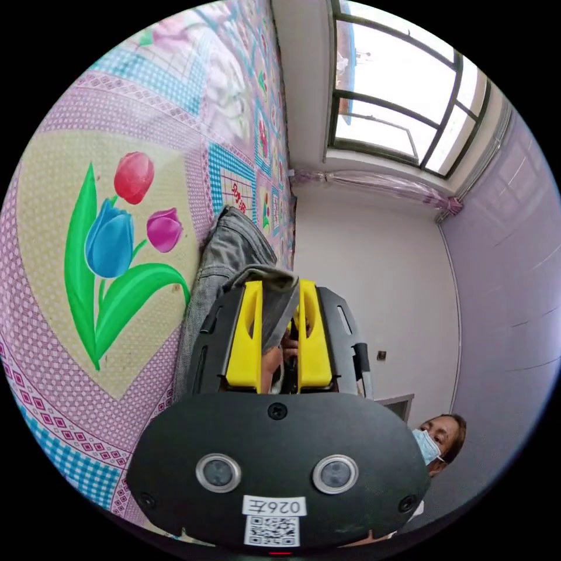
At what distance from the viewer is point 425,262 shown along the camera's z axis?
1519 mm

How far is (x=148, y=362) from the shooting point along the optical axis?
9.7cm

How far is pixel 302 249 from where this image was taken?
1.668 m

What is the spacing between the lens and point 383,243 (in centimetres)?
159.5

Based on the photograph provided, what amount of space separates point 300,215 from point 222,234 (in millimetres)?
1758

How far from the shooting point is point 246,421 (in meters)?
0.043

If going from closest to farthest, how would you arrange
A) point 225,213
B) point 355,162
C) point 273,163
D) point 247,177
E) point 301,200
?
point 225,213 → point 247,177 → point 273,163 → point 355,162 → point 301,200

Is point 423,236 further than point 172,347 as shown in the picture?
Yes

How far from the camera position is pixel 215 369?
0.213 ft

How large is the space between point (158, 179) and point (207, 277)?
0.347 ft

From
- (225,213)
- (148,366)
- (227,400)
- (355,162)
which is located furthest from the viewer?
(355,162)

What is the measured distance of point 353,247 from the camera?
1.613 metres

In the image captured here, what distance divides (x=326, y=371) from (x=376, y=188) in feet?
6.076

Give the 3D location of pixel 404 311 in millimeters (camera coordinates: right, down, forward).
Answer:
(1238, 270, 1418)

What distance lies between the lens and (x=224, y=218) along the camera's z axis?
19.1 centimetres

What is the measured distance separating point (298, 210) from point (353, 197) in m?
0.643

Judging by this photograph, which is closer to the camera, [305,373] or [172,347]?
[305,373]

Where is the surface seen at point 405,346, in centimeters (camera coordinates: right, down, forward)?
(122.7, 61.5, 133.8)

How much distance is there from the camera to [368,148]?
46.68 inches

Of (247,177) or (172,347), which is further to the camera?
(247,177)

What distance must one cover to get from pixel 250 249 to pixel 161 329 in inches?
5.73

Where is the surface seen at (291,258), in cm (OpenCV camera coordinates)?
(7.5, -26.7, 162.7)

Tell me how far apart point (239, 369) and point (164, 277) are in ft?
0.373
